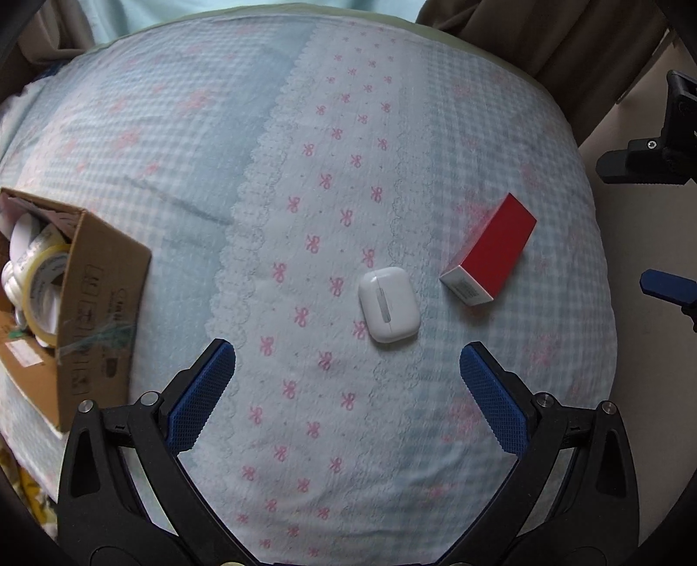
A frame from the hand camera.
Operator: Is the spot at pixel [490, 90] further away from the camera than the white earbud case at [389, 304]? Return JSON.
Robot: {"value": true}
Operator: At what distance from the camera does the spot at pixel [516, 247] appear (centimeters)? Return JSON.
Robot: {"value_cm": 20.9}
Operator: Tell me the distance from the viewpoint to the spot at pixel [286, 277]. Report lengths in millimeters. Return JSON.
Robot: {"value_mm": 220}
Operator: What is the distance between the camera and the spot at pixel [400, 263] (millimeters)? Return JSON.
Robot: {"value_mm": 234}
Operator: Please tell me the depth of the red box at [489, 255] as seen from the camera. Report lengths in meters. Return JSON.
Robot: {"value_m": 0.204}
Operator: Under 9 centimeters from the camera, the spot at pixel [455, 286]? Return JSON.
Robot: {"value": false}
